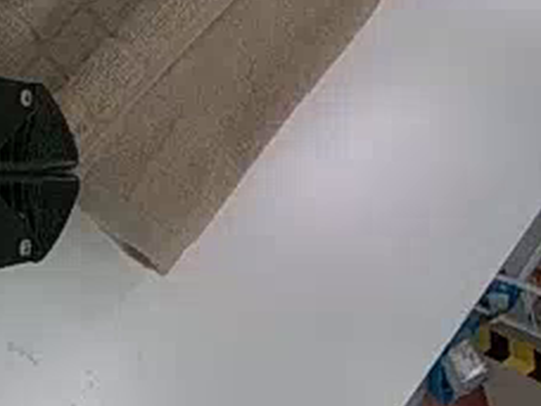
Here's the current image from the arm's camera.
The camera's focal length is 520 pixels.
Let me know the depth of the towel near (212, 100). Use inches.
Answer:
Approx. 9.9 inches
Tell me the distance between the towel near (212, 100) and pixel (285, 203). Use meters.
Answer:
Approx. 0.103 meters
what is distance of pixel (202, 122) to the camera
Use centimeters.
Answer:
Approx. 25.1 centimeters
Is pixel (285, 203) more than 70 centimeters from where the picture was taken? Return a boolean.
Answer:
False
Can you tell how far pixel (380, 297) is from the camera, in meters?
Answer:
Approx. 0.423 meters
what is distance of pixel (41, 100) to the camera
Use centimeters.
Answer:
Approx. 16.9 centimeters
